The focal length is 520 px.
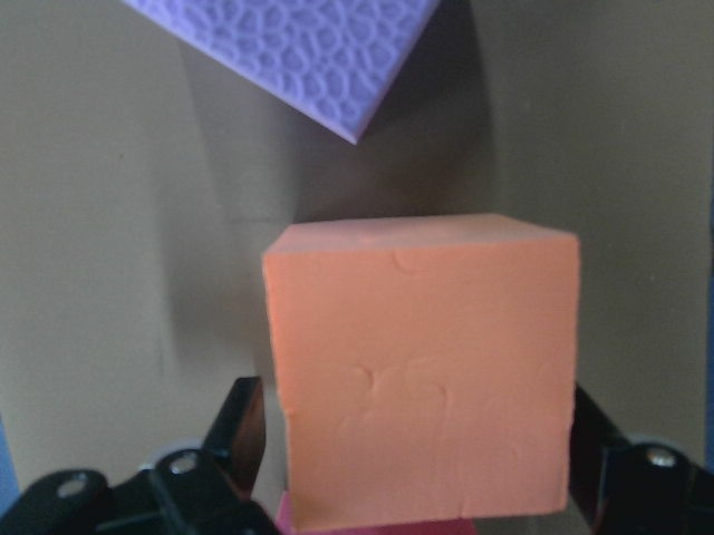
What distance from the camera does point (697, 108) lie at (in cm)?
15.9

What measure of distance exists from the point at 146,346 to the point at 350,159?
0.287ft

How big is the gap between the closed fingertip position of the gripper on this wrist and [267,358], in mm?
45

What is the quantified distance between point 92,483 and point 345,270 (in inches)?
2.43

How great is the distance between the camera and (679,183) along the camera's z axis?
0.163 metres

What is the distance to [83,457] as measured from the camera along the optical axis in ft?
0.565

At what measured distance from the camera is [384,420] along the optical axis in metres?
0.109

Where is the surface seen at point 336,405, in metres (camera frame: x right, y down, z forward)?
(-0.006, 0.029, 0.108)

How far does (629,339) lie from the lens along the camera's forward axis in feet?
0.565

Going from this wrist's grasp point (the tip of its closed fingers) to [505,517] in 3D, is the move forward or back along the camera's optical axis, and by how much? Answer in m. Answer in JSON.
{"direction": "forward", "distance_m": 0.024}

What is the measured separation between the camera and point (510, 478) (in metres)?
0.113

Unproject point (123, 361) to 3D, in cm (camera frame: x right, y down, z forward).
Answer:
(-7.8, 3.1, 16.7)

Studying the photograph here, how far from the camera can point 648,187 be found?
0.534 feet

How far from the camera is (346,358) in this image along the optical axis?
10.7cm

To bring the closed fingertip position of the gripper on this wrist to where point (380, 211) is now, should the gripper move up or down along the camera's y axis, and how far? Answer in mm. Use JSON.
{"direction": "up", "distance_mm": 55}

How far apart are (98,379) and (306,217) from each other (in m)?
0.085

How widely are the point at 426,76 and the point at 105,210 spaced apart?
0.342ft

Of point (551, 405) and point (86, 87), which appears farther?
point (86, 87)

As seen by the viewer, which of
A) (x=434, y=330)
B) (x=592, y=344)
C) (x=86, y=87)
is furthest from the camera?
(x=592, y=344)

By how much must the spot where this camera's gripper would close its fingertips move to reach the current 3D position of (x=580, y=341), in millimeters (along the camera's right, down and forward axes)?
(59, -14, 12)

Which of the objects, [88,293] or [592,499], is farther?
[88,293]

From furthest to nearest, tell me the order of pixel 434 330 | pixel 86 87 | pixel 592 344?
pixel 592 344
pixel 86 87
pixel 434 330

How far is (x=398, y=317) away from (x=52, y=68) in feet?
0.412

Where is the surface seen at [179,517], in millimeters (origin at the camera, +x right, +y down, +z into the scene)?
(-30, 40, 82)

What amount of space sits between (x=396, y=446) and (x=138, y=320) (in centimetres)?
9.7

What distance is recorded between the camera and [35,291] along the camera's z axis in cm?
16.1

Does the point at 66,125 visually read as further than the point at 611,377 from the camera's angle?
No
